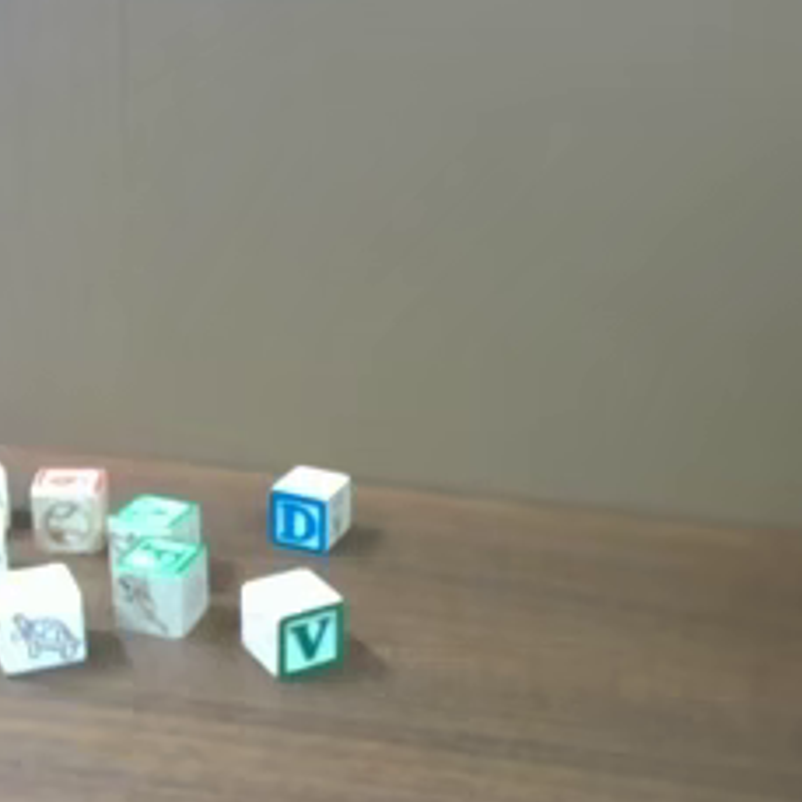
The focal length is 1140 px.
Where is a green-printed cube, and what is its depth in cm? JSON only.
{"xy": [166, 565], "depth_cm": 45.3}
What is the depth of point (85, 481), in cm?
51.2
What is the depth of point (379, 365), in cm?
60.3
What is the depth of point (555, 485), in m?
0.631
